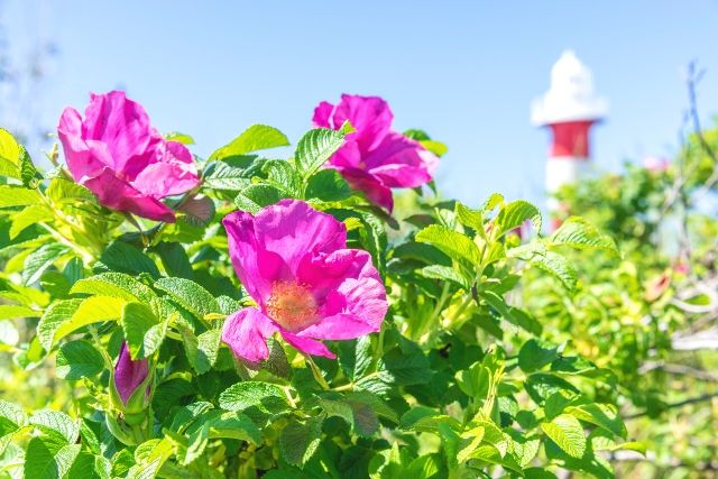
the pink rose flower seen at (300, 282) aperture needed ... 3 inches
max dimension of the dark pink petal seen at (127, 197) ... 2 inches
required jaw opening for the yellow flower center ... 1 inch
